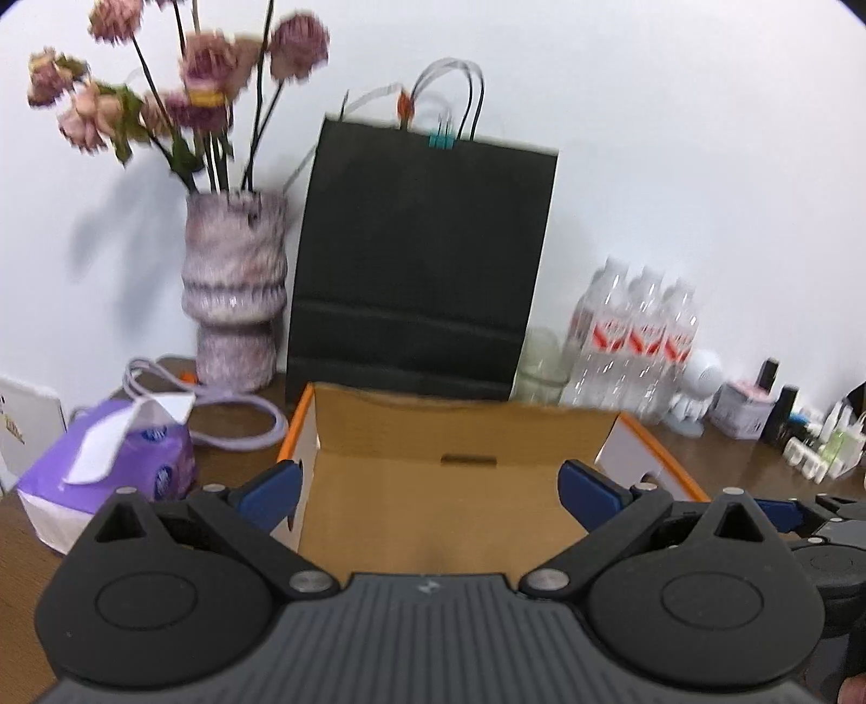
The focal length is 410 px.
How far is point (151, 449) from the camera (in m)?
0.239
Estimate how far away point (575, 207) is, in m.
0.489
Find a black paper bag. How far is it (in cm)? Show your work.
Position in the image: (419, 253)
Endpoints: (297, 258), (532, 295)
Size in pixels = √((532 - 297)² + (295 - 258)²) = 238 px
True size ≈ 24.6 cm
Distance from the camera = focal length · true size / size in pixels = 410 · 24.6 / 238 = 42.4 cm
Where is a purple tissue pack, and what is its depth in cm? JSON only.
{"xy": [149, 453], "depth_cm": 23.4}
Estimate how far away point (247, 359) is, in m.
0.446
